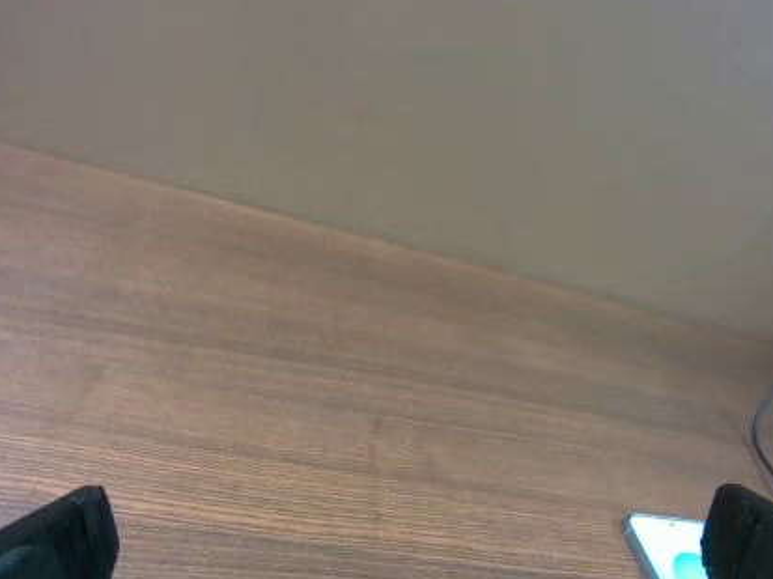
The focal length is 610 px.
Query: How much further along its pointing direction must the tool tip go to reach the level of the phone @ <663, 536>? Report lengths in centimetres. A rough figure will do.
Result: approx. 20 cm
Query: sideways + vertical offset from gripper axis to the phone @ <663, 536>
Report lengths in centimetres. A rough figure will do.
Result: right by 15 cm; down by 22 cm
